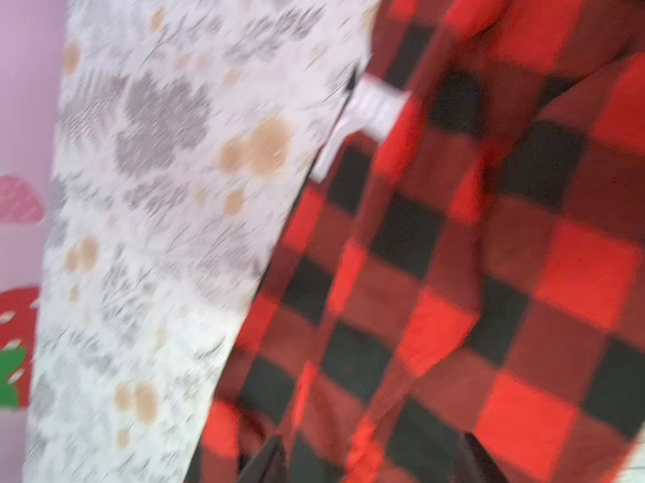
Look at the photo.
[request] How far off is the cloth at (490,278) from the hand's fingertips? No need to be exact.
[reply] Around 12 centimetres to the cloth at (490,278).
